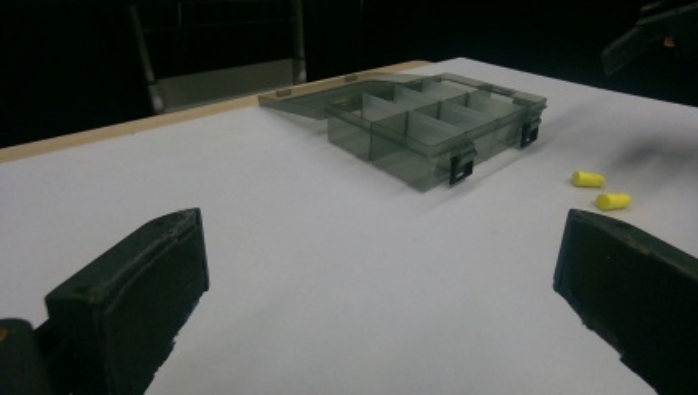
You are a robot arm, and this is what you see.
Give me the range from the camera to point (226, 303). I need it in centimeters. Maybe 19.6 centimeters.
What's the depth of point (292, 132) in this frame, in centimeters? About 38.4 centimeters.
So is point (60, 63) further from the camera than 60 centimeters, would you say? Yep
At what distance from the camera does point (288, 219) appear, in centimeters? That's 25.8 centimeters.
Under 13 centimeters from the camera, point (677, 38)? Nope
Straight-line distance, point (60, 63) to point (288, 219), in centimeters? roughly 115.1 centimeters
